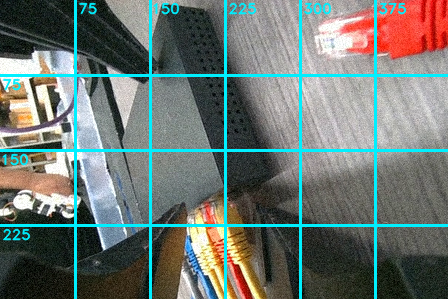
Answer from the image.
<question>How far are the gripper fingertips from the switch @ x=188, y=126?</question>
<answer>Close to 4.7 cm.</answer>
